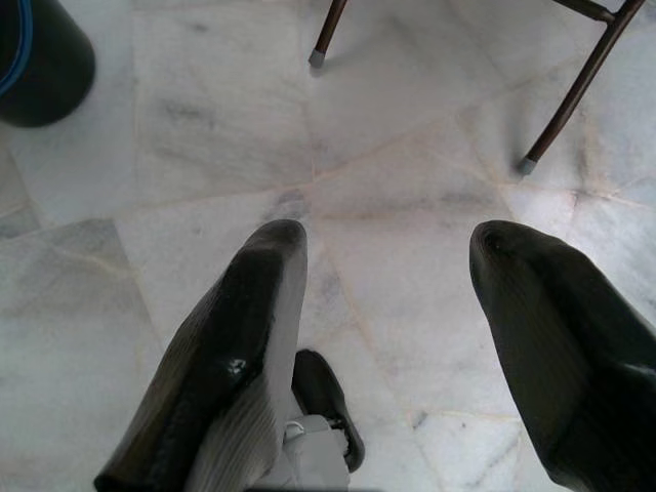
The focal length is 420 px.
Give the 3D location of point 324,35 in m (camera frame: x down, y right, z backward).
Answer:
(-0.357, 0.003, -0.722)

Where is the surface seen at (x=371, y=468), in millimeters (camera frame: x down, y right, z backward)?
(363, 78, -660)

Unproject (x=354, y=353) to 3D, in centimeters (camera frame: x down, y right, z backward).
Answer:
(18.5, 5.1, -68.7)

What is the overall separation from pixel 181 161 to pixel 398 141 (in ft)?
1.273

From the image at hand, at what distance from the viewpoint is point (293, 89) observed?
0.762 metres

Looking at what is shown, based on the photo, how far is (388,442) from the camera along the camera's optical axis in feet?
2.183

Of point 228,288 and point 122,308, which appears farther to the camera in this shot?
point 122,308

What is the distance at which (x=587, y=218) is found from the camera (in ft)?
2.366

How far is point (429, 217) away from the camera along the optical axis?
72.1 centimetres

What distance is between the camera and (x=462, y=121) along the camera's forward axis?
74.7 cm

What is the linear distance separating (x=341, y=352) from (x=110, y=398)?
0.394 m

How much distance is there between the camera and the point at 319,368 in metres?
0.651

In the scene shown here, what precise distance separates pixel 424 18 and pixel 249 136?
15.94 inches

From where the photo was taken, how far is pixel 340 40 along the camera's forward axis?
2.547 ft

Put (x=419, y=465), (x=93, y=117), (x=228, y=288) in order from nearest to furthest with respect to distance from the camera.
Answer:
(x=228, y=288)
(x=419, y=465)
(x=93, y=117)

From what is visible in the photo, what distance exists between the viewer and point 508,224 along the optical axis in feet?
0.283

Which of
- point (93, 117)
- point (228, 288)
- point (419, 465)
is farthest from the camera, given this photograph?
point (93, 117)

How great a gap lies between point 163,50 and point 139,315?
0.491 m

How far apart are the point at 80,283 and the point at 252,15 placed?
1.900 feet

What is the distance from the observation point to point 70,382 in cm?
70.2

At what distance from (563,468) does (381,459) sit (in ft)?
2.213

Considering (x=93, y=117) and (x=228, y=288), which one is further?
(x=93, y=117)

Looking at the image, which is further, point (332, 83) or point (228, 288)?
point (332, 83)
